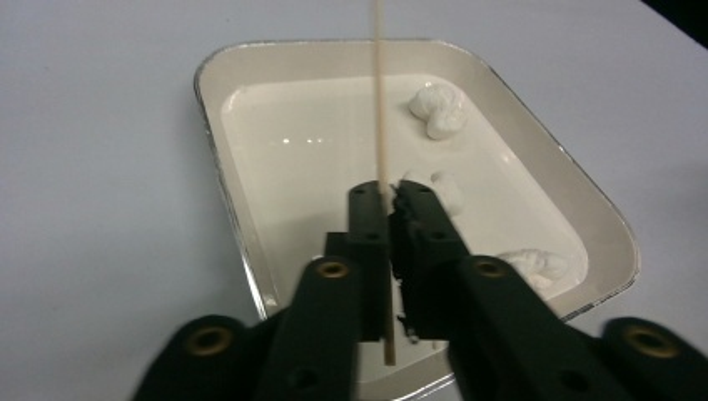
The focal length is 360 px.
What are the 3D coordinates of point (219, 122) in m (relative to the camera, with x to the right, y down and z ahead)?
(-0.055, -0.032, 0.147)

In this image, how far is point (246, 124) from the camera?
15.5 cm

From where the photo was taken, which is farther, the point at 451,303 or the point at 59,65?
the point at 59,65

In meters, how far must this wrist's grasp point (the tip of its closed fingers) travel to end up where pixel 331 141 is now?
0.062

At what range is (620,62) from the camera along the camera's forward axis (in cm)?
28.8

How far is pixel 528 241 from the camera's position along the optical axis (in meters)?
0.155

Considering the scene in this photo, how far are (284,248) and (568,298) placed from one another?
0.367 feet

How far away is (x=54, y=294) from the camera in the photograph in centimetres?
10.3

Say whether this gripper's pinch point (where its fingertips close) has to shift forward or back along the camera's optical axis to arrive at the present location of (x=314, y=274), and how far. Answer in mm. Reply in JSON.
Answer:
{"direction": "back", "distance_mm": 46}

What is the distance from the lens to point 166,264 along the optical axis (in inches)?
4.54

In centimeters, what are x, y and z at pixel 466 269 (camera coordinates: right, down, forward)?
(2.1, 1.3, 6.9)

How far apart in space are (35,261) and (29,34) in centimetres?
11.5

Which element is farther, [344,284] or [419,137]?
[419,137]

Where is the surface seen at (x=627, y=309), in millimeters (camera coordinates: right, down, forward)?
(113, 45, 148)

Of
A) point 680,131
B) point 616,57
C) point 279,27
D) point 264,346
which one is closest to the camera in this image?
point 264,346

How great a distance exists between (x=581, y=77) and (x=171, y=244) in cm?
28.2

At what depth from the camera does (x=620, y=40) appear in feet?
1.034

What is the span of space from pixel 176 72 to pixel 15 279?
104 mm

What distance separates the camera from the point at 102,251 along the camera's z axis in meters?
0.113

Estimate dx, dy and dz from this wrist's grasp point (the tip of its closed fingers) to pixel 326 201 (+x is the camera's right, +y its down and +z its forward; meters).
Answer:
(-0.020, -0.007, 0.029)

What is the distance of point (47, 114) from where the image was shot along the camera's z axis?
13.7 cm

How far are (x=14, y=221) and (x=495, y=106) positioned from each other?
205 mm

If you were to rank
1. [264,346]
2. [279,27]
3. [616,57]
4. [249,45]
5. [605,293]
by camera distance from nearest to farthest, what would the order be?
[264,346]
[605,293]
[249,45]
[279,27]
[616,57]

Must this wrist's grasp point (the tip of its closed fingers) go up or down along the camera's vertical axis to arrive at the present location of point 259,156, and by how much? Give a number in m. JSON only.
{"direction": "up", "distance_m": 0.026}

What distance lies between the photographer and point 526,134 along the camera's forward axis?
17.9 cm

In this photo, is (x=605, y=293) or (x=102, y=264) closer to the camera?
(x=102, y=264)

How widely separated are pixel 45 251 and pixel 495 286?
0.127 meters
